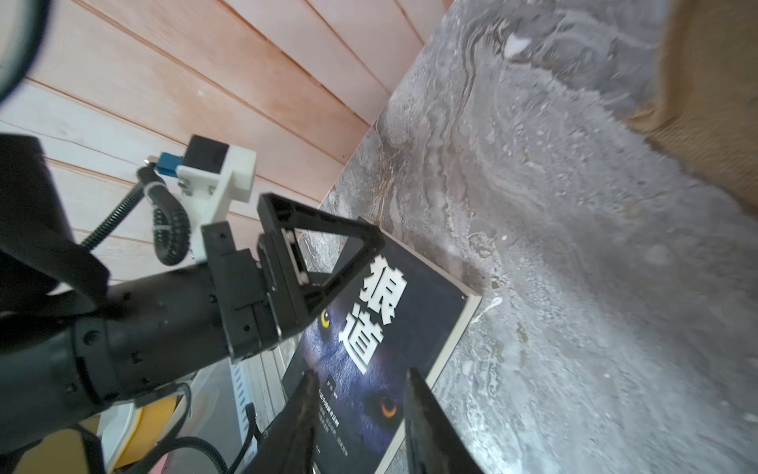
(1) Say how far the tool tip is from the navy book. Report lengths in meters. Format: JSON
Solution: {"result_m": 0.137}
